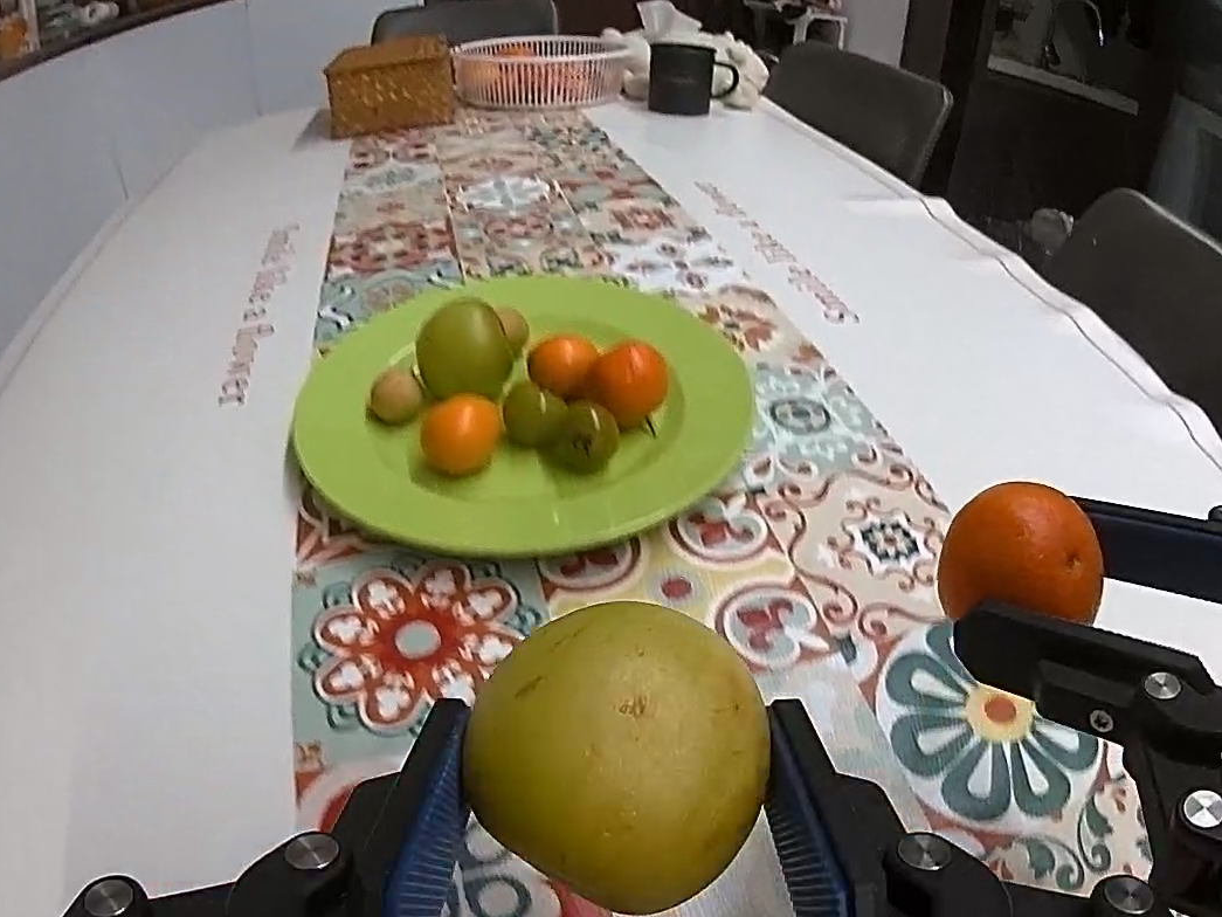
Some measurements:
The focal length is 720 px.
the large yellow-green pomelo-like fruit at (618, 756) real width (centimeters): 4.4
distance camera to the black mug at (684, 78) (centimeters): 78.4
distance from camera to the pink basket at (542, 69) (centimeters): 77.1
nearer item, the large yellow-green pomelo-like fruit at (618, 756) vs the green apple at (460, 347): large yellow-green pomelo-like fruit
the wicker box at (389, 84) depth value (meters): 0.717
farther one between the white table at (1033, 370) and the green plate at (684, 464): white table
